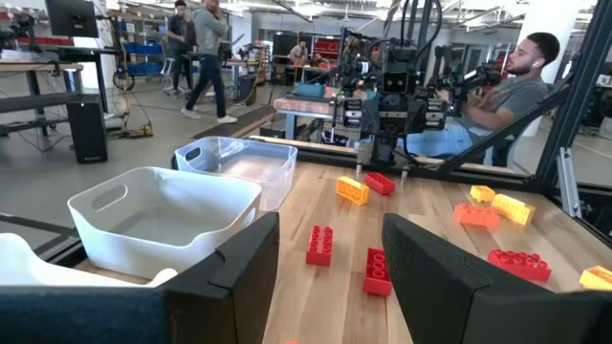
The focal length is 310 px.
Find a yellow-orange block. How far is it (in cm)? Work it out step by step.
Pixel: (351, 189)
Edge pixels: (336, 183), (368, 197)
Apparent span = √((368 - 336)² + (197 - 183)²) = 35 px
Physical span ≈ 6.9 cm
Distance from the camera = focal length × physical span / apparent span = 310 × 6.9 / 35 = 61.1 cm
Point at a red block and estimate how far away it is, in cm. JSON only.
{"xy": [523, 264], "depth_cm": 39.7}
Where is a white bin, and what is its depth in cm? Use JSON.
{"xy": [156, 218], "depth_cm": 46.1}
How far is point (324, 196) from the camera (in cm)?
59.6
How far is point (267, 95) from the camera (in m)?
4.656
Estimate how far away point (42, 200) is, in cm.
224.5
